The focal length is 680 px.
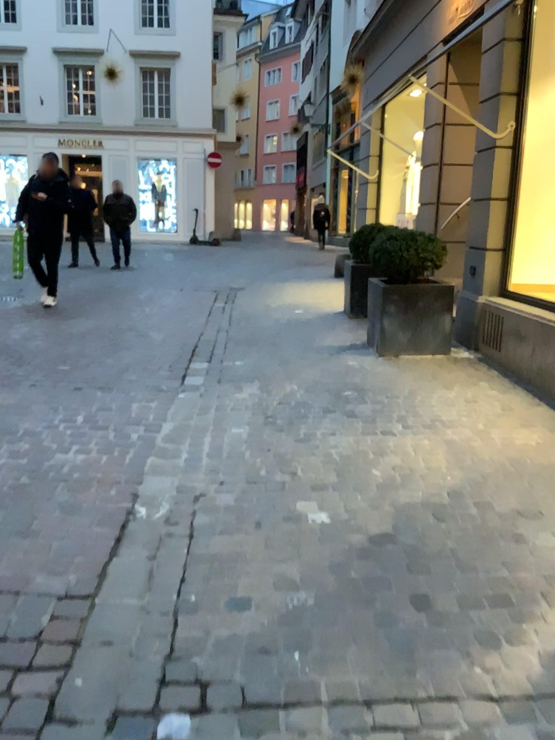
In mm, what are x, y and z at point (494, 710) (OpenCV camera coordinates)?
(540, 848, 1704)

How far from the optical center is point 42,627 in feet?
6.61

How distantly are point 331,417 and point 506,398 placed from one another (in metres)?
1.21

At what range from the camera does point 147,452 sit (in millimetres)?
3411

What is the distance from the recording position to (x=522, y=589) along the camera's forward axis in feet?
7.31

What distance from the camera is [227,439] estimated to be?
142 inches

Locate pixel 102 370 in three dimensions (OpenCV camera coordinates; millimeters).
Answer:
(-1236, 2, 4827)

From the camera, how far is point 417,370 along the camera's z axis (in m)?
4.95

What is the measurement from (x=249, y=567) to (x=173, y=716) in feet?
2.38

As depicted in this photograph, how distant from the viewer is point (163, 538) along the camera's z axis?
2.57m

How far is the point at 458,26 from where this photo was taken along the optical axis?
4.04 m

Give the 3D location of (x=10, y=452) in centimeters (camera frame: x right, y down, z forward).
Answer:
(-128, 40, 327)

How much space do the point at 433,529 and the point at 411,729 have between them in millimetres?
1059

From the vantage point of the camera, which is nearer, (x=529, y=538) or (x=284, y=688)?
(x=284, y=688)

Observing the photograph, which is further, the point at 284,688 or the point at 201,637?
the point at 201,637

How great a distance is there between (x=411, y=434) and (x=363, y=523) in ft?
3.63

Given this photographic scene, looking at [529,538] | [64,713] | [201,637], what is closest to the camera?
[64,713]

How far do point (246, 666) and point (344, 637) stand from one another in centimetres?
31

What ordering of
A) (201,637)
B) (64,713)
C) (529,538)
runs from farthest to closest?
(529,538), (201,637), (64,713)

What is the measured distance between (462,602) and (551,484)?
1128mm

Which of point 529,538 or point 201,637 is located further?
point 529,538

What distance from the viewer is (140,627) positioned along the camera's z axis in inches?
80.4

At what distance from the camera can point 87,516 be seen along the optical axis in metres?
2.71
